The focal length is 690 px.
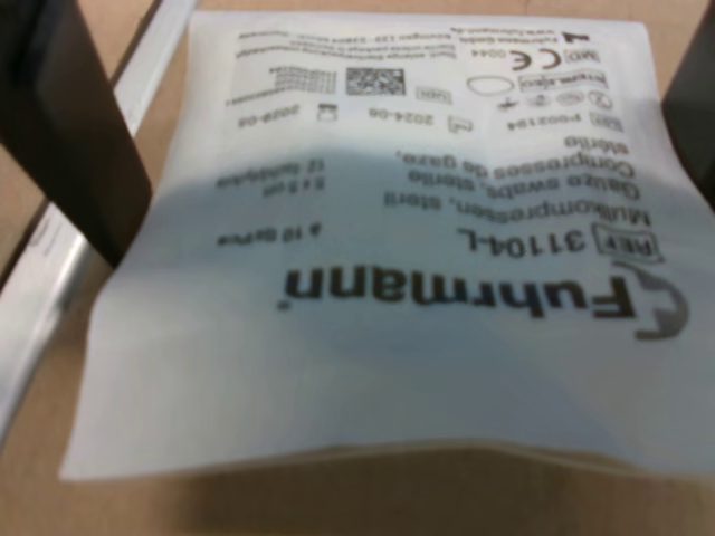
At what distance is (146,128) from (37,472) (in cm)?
6.6

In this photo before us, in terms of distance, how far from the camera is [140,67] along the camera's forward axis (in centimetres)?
14.1

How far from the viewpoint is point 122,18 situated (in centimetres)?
15.0

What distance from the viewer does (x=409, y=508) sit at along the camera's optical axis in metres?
0.094

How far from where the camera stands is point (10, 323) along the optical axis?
0.104m

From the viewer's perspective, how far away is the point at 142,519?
89 mm

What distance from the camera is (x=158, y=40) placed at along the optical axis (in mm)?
146

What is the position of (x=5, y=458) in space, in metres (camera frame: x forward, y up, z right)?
(0.092, -0.026, -0.047)

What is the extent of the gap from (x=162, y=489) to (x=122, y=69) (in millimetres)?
87

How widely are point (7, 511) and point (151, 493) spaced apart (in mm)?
18

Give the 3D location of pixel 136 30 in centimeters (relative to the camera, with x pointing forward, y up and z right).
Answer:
(14.8, 5.0, -4.7)

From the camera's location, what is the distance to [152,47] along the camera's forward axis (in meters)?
0.145

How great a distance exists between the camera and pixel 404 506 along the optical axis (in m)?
0.094

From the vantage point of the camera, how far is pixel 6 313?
0.105 m

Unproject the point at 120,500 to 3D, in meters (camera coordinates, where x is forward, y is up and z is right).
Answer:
(0.091, -0.031, -0.031)
